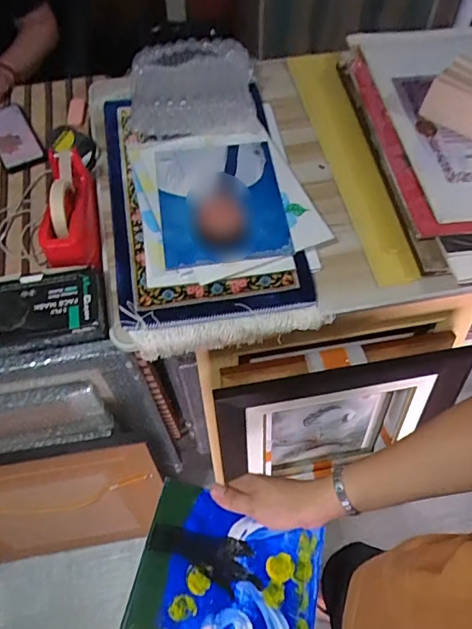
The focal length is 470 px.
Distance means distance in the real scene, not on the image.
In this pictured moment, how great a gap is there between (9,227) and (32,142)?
0.185 metres

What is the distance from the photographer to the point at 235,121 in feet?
2.722

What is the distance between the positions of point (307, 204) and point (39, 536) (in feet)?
3.184

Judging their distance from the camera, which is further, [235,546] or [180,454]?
[180,454]

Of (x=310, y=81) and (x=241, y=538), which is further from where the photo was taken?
(x=310, y=81)

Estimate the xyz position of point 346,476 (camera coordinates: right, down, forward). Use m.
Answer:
(0.114, 0.167, 0.478)

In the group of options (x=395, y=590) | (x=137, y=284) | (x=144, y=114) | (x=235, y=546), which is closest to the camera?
(x=395, y=590)

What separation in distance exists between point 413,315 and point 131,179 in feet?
1.875

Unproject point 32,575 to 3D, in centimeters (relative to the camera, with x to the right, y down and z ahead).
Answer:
(-53.8, 68.8, 122.0)

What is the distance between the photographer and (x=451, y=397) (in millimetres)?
927

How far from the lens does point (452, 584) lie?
1.252ft

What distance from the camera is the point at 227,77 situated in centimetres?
89.2

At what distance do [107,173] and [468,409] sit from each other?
689 millimetres

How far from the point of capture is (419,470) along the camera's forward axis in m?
0.443

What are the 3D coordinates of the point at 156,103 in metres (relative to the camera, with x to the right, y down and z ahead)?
(-0.134, -0.353, 0.804)

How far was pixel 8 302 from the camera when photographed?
0.679 meters

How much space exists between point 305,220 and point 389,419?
1.834ft

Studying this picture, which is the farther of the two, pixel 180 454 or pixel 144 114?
pixel 180 454

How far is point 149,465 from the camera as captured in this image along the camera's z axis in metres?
0.900

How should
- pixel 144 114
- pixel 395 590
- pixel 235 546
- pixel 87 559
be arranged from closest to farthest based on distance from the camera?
pixel 395 590, pixel 235 546, pixel 144 114, pixel 87 559

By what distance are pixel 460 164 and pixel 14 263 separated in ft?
2.542

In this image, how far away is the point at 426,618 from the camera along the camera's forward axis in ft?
1.284

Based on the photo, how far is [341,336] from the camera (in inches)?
35.56
